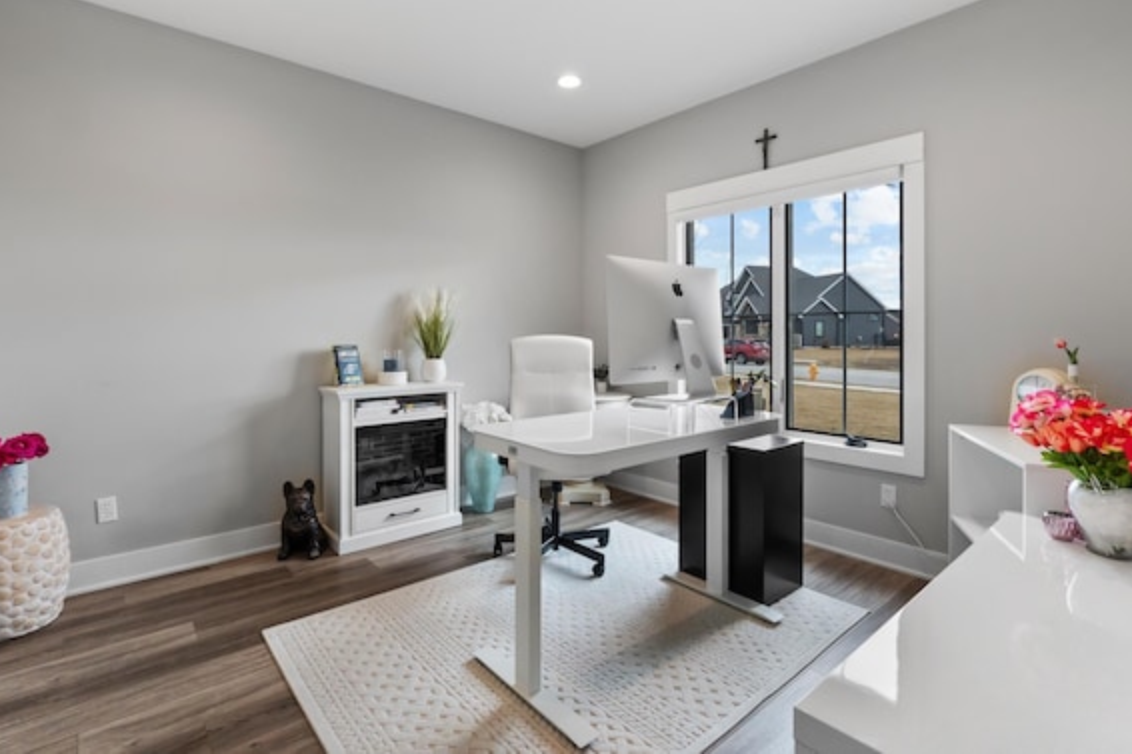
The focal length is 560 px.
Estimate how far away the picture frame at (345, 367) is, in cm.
323.8
